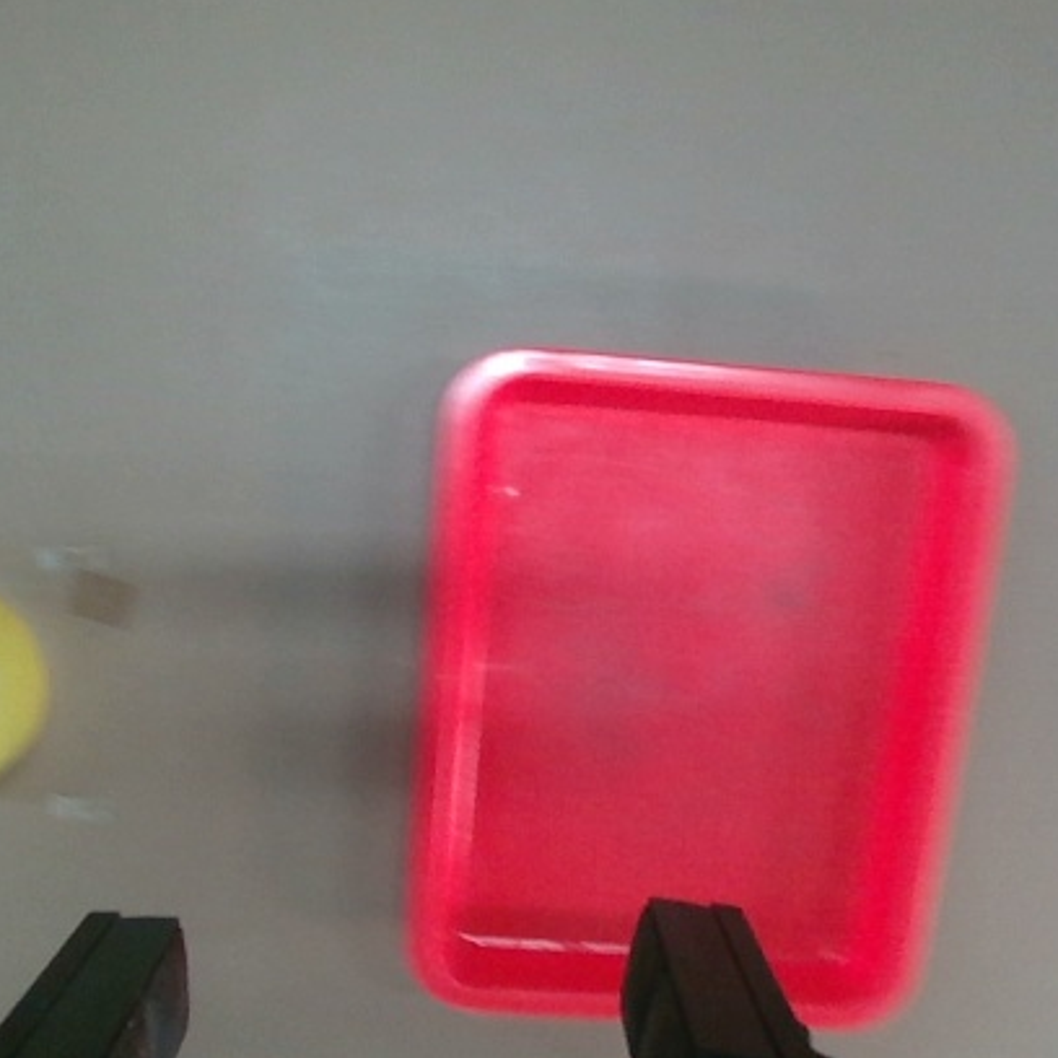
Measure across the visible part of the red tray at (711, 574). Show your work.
Actual size ≈ 26.5 cm
Edge pixels: (427, 673), (964, 716)
Size in the image = √((964 − 427)² + (716 − 673)²) = 539 px
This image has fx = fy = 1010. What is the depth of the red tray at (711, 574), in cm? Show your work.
Depth = focal length × actual size / size in the image = 1010 × 26.5 / 539 = 49.7 cm
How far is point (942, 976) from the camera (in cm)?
55.2
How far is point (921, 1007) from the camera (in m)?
0.555
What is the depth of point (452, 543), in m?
0.469
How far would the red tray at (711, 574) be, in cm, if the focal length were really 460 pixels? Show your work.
Depth = focal length × actual size / size in the image = 460 × 26.5 / 539 = 22.6 cm
